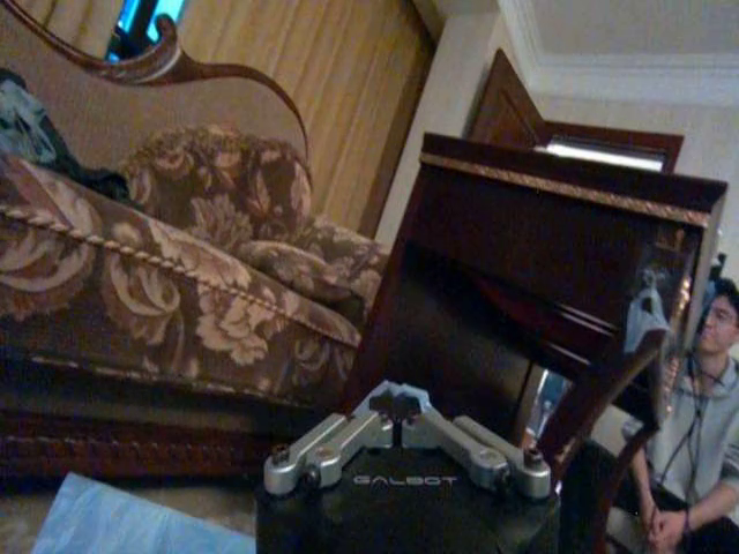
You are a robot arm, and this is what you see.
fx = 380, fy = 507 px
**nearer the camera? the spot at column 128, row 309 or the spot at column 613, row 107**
The spot at column 128, row 309.

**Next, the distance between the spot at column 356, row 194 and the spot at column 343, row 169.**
Roughly 0.24 m.

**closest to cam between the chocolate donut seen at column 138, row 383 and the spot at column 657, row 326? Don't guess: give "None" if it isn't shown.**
None

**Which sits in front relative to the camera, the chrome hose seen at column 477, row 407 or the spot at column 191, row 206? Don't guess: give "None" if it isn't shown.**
None

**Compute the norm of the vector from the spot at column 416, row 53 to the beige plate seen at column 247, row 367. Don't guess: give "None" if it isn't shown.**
None

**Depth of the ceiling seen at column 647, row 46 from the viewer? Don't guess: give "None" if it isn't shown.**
Roughly 2.67 m.

